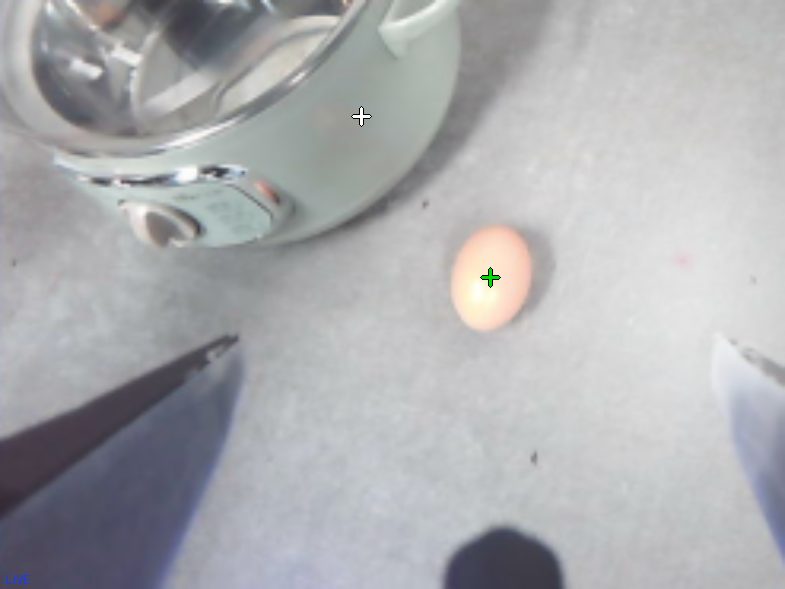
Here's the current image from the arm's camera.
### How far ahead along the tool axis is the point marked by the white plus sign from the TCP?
around 23.4 cm

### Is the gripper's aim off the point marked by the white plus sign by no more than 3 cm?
no

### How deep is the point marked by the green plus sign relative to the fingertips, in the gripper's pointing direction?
around 21.0 cm

